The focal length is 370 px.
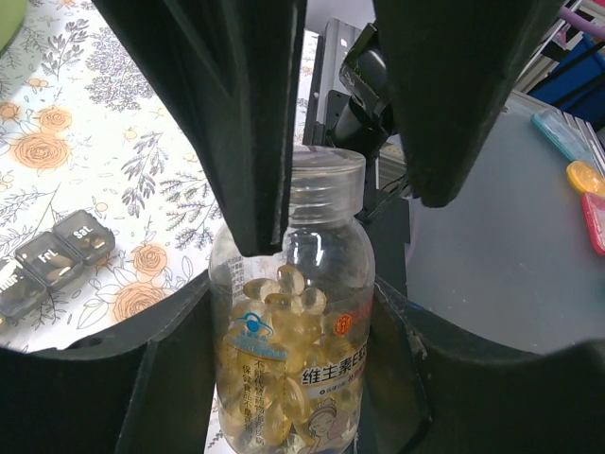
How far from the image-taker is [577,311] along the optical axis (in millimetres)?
450

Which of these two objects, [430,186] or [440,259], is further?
[440,259]

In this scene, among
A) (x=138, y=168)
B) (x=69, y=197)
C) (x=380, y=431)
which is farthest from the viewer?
(x=138, y=168)

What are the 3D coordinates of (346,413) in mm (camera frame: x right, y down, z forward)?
(15, 55, 110)

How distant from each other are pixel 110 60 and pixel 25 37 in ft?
0.271

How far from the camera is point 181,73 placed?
80mm

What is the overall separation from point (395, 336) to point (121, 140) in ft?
1.154

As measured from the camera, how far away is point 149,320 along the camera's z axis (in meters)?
0.089

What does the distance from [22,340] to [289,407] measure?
238 mm

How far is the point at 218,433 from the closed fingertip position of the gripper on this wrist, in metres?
0.174

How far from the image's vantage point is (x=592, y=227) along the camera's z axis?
0.538 meters

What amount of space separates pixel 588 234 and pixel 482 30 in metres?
0.631

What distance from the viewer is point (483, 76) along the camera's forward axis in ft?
0.215

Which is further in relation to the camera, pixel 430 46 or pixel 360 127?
pixel 360 127

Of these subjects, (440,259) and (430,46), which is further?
(440,259)

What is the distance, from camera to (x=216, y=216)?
0.351 metres

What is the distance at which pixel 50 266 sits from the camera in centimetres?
25.8

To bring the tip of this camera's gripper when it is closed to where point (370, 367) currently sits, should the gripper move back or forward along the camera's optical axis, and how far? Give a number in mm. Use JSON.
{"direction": "back", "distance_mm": 34}

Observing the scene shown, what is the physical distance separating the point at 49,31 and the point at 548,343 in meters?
0.649

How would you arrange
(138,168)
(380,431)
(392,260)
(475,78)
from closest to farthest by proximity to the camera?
(475,78) → (380,431) → (138,168) → (392,260)

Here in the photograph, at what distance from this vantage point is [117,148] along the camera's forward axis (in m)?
0.353

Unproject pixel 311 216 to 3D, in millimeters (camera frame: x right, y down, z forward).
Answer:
(4, -3, 90)

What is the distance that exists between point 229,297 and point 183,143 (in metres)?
0.317

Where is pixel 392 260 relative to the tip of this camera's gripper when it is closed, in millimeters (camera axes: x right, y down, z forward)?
(105, 14, 243)

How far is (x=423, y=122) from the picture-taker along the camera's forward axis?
0.077 m

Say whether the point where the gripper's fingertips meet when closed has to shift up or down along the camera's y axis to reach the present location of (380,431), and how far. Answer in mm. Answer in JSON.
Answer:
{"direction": "down", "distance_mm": 39}

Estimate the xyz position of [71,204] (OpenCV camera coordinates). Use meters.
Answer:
(-0.189, -0.022, 0.310)
